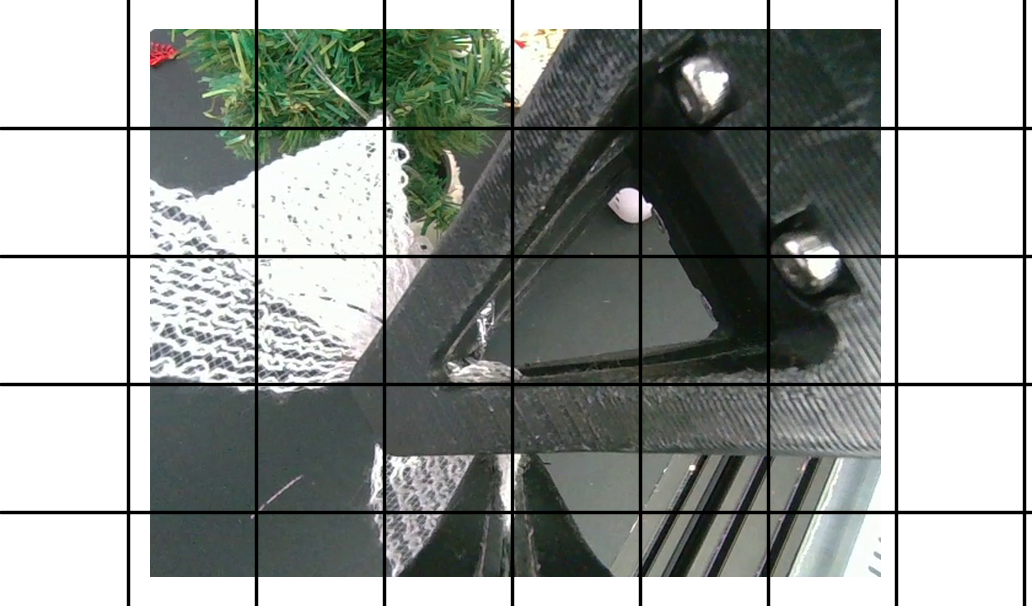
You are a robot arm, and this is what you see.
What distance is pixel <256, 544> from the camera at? 32.1 centimetres
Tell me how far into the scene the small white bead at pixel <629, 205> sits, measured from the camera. 41.0 centimetres
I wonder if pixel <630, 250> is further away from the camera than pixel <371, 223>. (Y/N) Y
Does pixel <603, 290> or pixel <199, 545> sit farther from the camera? Pixel <603, 290>
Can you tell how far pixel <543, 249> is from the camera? 8.9 centimetres
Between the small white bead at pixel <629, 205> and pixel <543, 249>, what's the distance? 34.2 centimetres
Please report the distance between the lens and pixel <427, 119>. 26.4 centimetres
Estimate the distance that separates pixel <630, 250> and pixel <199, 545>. 39.9 centimetres
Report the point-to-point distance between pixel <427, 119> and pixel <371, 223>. 20.8 centimetres
